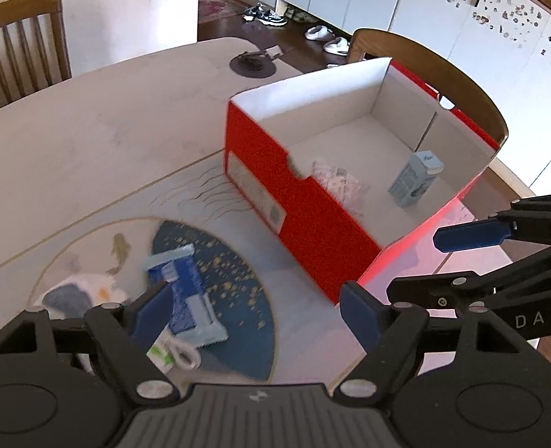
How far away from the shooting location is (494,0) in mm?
1201

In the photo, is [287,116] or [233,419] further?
[287,116]

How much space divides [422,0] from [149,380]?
2087 millimetres

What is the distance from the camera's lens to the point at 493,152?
1.248 feet

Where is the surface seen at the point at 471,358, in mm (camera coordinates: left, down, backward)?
(-45, 31, -66)

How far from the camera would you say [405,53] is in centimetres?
71.6

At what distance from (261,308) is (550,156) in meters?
1.905

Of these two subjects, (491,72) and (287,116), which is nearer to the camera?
(287,116)

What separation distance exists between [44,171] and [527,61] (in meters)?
1.944

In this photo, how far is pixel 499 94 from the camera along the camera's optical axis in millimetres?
1481

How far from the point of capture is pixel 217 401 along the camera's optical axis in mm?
58

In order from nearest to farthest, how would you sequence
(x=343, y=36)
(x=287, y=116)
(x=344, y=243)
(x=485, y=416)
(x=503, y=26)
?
(x=485, y=416) < (x=344, y=243) < (x=287, y=116) < (x=503, y=26) < (x=343, y=36)

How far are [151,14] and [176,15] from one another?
0.108 metres

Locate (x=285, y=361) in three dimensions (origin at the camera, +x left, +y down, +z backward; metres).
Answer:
(-0.010, 0.123, -0.292)

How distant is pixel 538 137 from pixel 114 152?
6.364ft

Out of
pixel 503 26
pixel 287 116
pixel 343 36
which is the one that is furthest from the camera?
pixel 343 36

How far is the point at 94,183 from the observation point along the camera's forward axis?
0.364 meters

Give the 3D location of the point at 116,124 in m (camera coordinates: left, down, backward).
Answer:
(0.218, -0.135, -0.426)

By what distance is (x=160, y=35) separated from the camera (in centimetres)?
114.2

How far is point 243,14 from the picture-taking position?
2.355 meters

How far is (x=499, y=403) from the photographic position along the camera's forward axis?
50 mm

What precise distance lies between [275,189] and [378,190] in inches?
6.62

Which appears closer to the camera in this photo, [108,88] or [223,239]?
[223,239]
